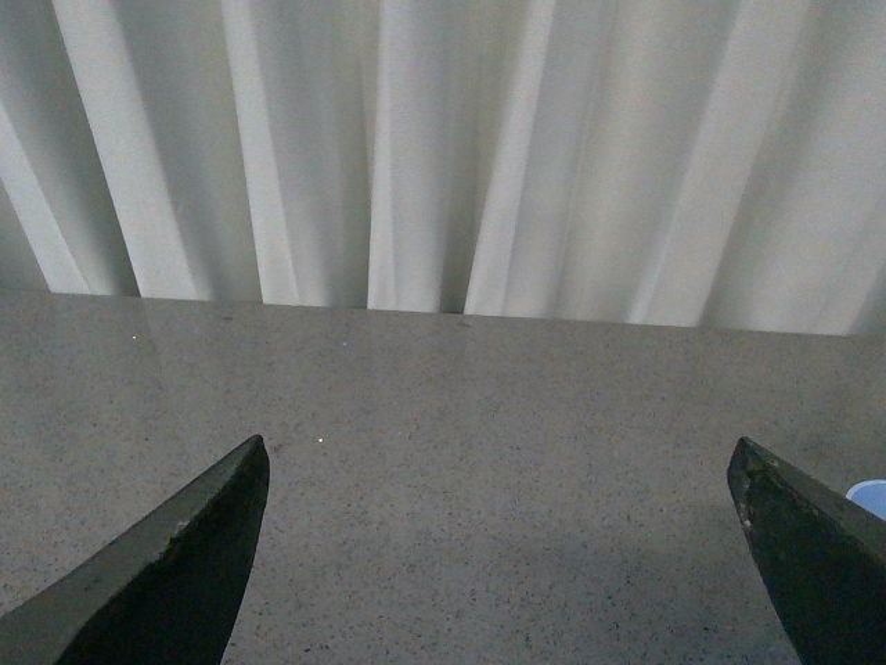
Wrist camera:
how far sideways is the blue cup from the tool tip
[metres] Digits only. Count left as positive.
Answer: -0.244
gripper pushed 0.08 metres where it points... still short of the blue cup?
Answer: Yes.
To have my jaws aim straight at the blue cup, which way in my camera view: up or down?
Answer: down
